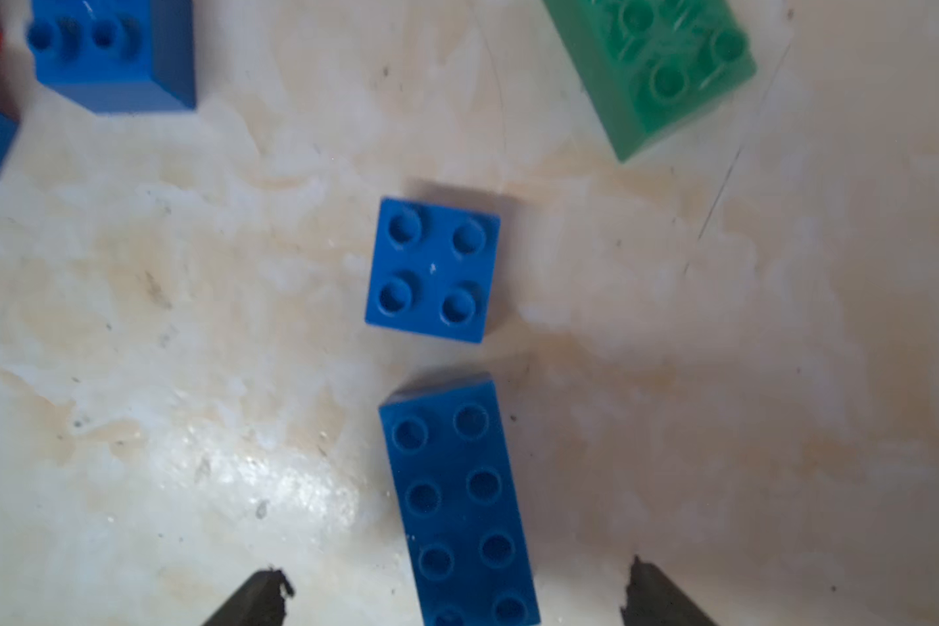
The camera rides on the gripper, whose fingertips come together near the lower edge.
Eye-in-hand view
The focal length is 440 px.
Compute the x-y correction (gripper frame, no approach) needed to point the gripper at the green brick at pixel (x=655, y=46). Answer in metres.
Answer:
0.052 m right; 0.103 m up
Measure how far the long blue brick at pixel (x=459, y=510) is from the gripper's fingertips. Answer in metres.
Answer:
0.028 m
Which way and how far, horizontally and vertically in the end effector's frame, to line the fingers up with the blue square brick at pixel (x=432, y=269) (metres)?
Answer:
0.005 m left; 0.054 m up
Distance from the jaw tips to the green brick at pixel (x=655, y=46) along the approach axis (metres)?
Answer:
0.072 m
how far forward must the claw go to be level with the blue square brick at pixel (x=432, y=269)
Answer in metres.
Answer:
0.053 m
